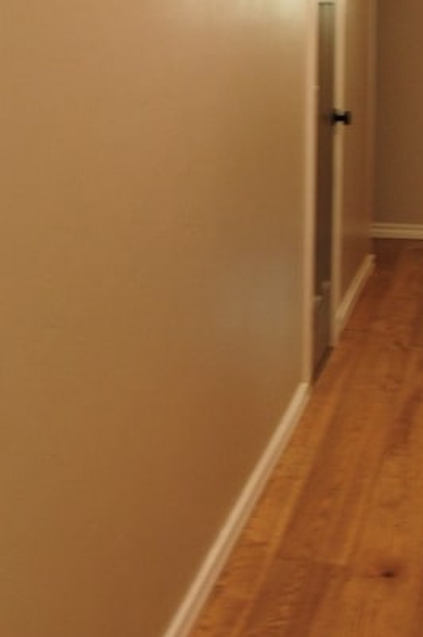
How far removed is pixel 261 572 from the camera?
311 centimetres

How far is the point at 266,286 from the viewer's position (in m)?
3.53

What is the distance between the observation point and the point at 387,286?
19.9 feet

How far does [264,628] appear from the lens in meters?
2.84

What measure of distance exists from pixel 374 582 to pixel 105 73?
1.62m

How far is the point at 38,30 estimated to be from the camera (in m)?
1.68

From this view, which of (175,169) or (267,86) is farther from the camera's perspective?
(267,86)

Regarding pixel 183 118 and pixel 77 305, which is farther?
pixel 183 118

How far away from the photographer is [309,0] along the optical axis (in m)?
4.03

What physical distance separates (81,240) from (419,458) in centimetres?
220

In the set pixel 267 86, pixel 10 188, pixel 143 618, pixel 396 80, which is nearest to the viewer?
pixel 10 188

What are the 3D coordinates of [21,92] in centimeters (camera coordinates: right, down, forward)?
(-26, -31, 164)

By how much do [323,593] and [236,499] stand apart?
1.23 ft

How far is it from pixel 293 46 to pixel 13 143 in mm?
2299

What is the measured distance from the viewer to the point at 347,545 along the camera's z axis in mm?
3264

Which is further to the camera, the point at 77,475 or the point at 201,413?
the point at 201,413

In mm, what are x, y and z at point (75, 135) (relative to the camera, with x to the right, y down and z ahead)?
(-211, -284, 1860)

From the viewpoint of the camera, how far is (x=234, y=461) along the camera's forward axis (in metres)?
3.22

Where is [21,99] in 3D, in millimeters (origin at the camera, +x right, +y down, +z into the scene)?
(-261, -301, 1637)

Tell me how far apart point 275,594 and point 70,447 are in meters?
1.21

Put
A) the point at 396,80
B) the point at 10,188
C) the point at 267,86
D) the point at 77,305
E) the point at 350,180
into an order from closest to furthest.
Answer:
the point at 10,188
the point at 77,305
the point at 267,86
the point at 350,180
the point at 396,80

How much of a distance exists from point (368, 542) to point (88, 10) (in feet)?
6.14

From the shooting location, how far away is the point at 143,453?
2.35m
